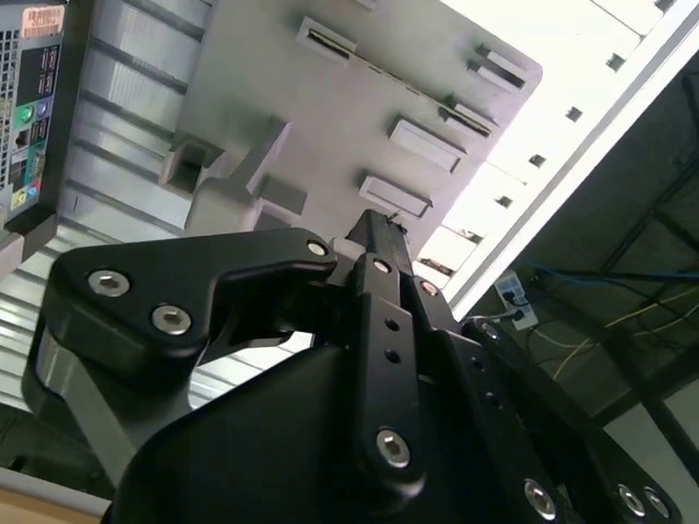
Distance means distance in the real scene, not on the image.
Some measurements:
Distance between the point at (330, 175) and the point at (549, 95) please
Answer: 16.9 centimetres
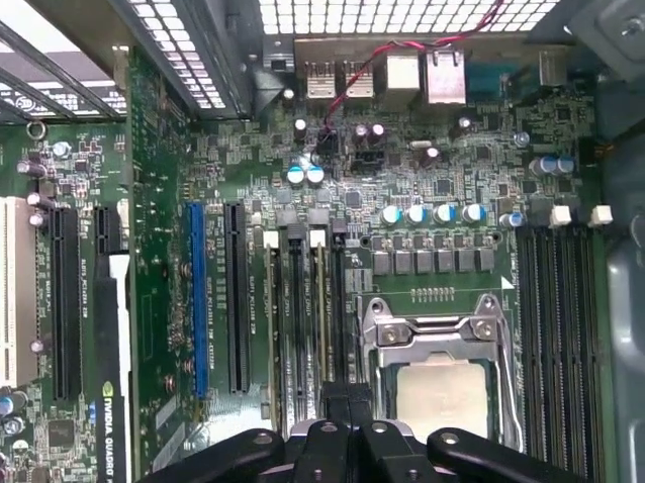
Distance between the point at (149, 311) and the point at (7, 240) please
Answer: 9.8 centimetres
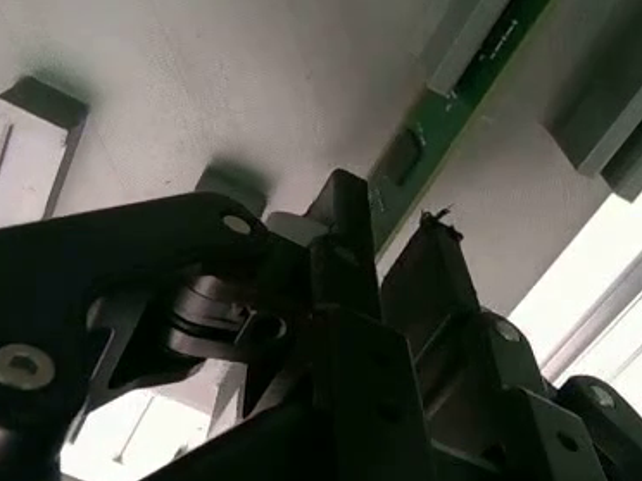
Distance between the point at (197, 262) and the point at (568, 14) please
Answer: 9.9 centimetres
